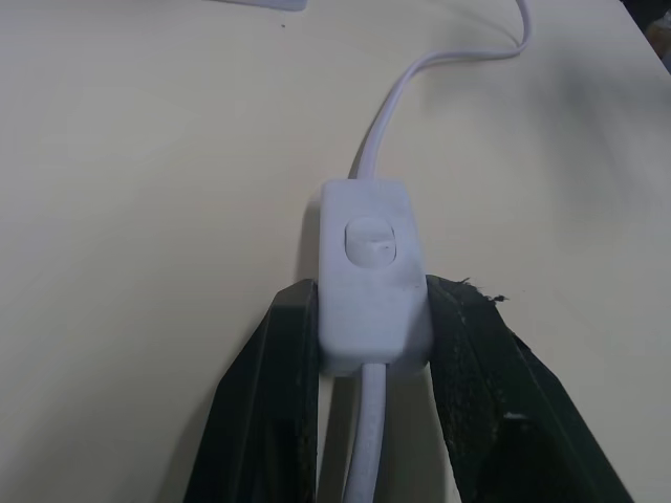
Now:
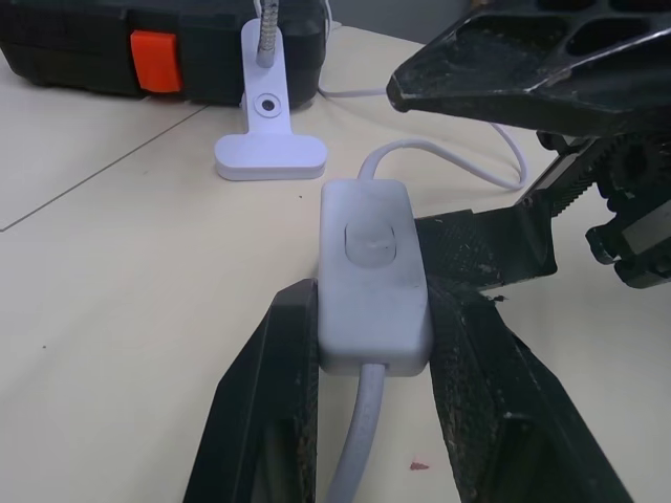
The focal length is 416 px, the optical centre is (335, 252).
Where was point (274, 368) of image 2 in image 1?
on the gripper
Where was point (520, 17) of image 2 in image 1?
moved
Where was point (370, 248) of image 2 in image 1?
moved
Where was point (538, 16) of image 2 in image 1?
moved
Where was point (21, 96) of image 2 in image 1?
out of view
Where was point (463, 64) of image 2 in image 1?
moved
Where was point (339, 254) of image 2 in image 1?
moved
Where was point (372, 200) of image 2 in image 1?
moved
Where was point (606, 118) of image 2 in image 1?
moved
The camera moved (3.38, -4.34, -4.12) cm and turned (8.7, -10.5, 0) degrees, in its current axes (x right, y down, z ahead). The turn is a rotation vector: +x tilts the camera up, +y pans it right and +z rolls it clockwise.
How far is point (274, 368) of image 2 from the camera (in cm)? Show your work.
Same point in image 1: it moves with the camera, so can't triangulate
Estimated depth ≈ 6.6 cm
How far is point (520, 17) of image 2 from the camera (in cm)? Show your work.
Same point in image 1: it moved, so can't triangulate
Estimated depth ≈ 6.9 cm
